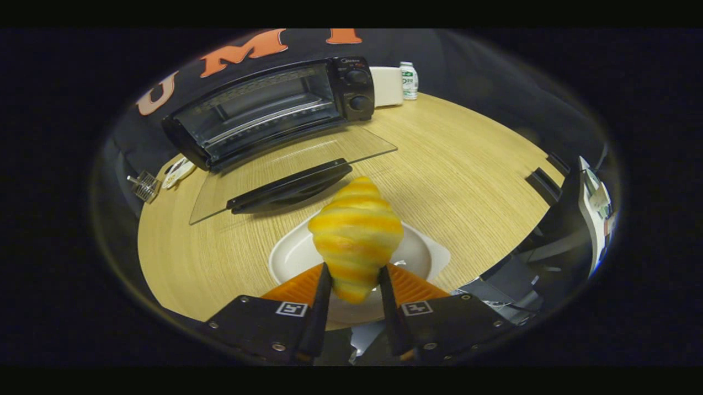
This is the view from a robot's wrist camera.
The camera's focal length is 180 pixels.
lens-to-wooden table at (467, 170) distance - 229 mm
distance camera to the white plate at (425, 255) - 154 mm
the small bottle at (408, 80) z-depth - 421 mm
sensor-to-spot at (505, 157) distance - 242 mm
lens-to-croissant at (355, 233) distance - 109 mm
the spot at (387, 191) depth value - 220 mm
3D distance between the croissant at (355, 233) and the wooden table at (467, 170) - 221 mm
